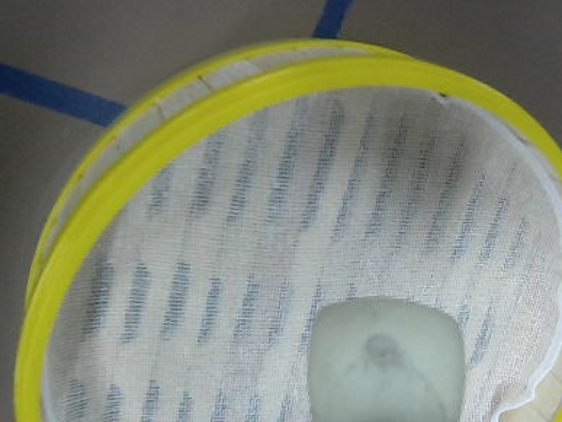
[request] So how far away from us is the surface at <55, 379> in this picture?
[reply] 210 mm
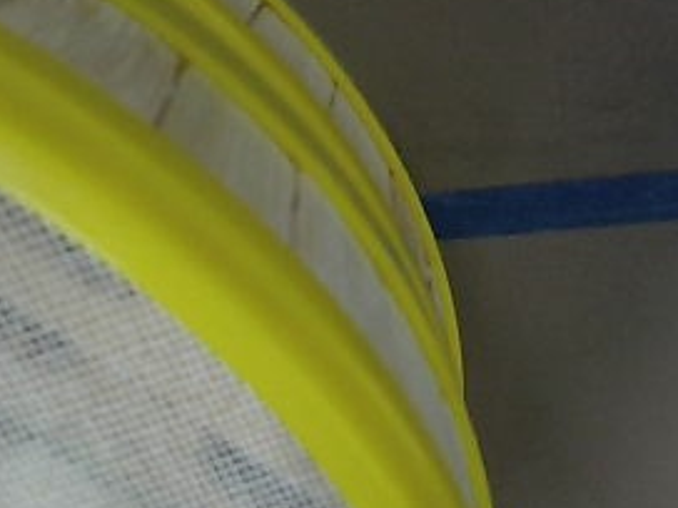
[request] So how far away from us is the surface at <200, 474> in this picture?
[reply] 181 mm
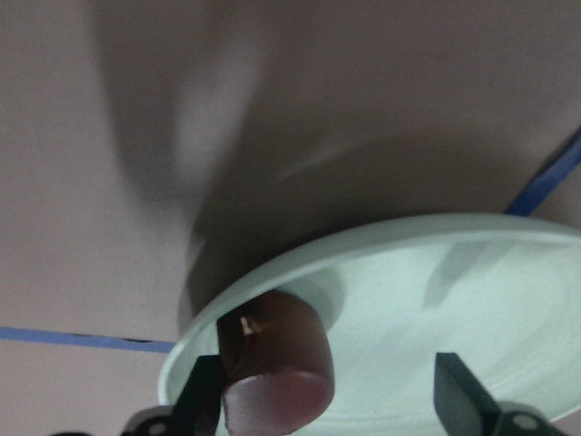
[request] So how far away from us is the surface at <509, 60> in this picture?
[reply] 103 mm
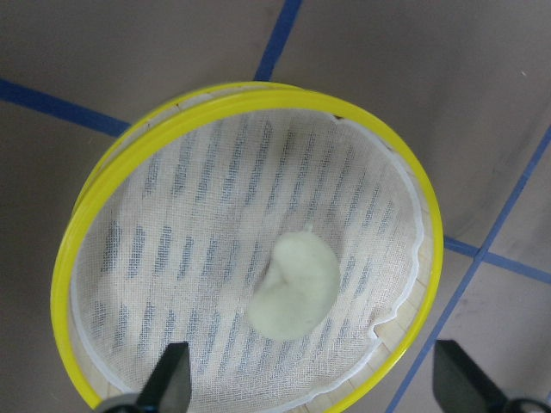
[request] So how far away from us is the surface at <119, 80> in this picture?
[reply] 213 mm
